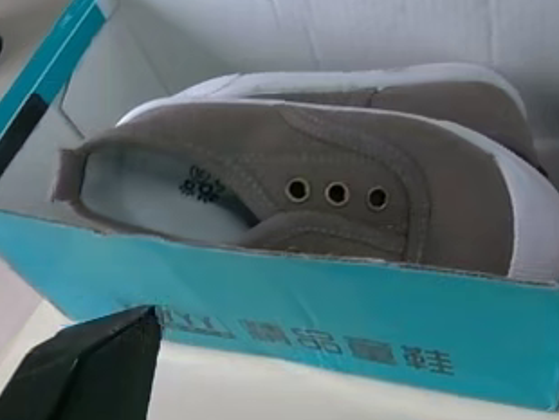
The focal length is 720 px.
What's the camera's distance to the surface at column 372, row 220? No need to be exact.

9 in

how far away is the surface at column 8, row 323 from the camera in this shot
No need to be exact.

14 in

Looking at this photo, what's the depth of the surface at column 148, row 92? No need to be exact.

14 in

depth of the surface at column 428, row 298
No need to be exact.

8 in

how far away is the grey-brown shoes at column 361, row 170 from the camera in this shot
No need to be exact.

9 in

